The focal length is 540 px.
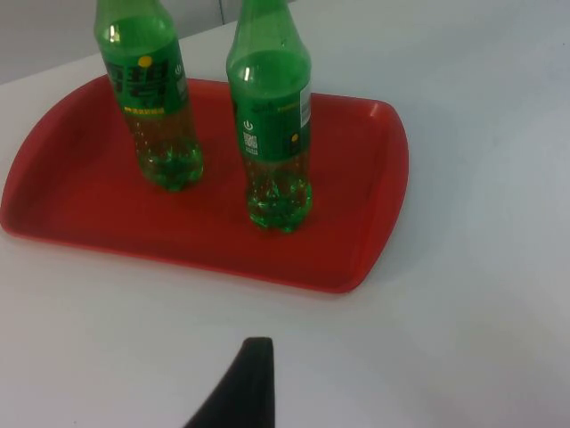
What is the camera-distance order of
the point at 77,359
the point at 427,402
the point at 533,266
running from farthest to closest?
the point at 533,266, the point at 77,359, the point at 427,402

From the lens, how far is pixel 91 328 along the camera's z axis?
0.449 m

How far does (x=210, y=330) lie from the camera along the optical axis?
17.47 inches

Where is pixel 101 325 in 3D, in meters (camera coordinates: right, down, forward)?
(-0.153, 0.083, 0.450)

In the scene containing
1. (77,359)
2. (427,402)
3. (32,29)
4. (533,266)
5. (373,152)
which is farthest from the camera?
(32,29)

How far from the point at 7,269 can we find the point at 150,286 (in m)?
0.133

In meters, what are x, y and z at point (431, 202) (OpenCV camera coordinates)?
(0.137, -0.020, 0.525)

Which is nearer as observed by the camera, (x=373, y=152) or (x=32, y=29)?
(x=373, y=152)

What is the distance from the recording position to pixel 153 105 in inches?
18.28

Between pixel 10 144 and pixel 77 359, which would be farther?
pixel 10 144

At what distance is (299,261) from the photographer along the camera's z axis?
1.583 feet

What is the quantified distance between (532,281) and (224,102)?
375 mm

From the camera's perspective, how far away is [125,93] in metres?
0.453

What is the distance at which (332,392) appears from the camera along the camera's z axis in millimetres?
407

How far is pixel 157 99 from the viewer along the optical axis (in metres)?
0.460

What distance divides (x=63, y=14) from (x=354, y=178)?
414 millimetres

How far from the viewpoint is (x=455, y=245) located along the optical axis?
1.613ft

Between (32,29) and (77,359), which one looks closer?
(77,359)

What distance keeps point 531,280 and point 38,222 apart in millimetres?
448

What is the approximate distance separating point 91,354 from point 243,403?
0.384 m

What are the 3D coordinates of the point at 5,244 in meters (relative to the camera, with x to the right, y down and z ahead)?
(-0.261, 0.019, 0.508)

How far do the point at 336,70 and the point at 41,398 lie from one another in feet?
1.556

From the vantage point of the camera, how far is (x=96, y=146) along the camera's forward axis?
1.940 feet
